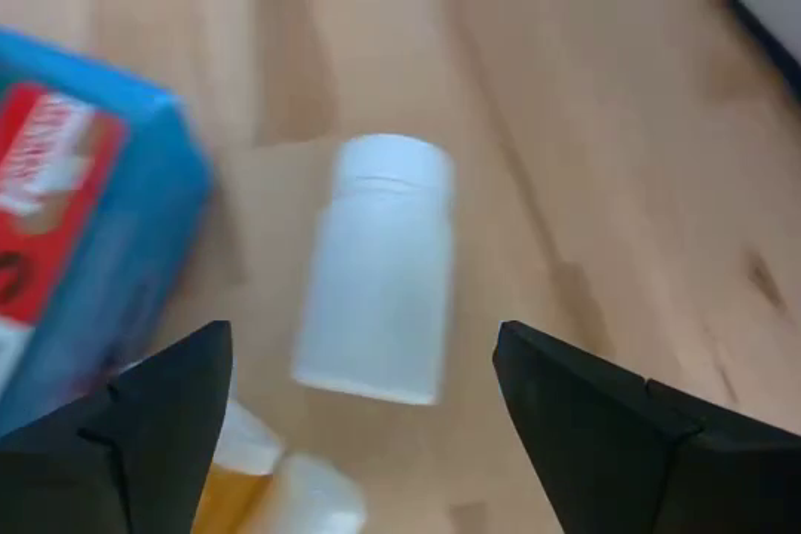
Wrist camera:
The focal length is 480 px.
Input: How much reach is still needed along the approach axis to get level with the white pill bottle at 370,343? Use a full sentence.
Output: The approach depth from the fingertips to the white pill bottle at 370,343 is about 0.01 m.
